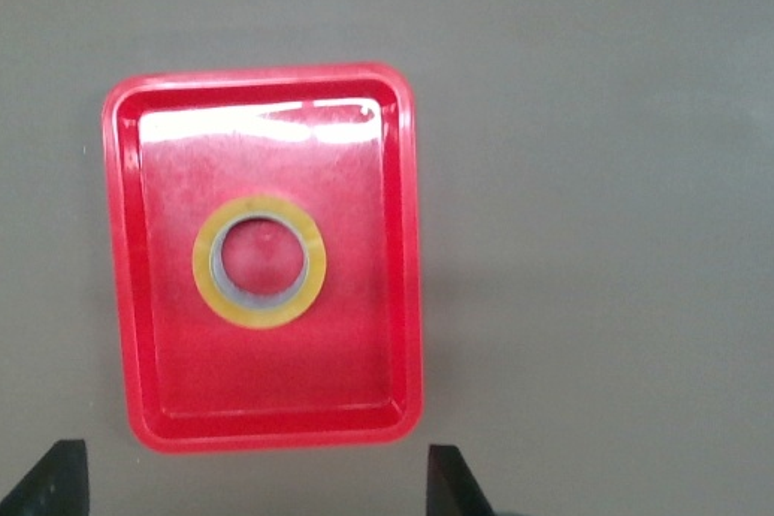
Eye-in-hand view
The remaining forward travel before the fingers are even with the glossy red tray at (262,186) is 37.1 cm.
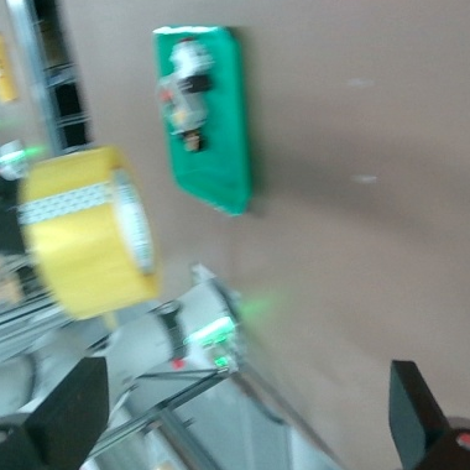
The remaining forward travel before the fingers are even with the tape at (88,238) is 12.2 cm.
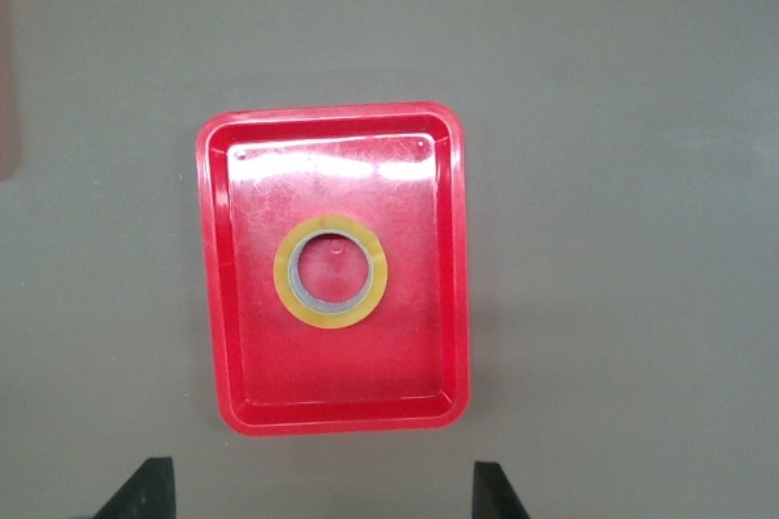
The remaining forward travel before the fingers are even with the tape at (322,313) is 34.0 cm.
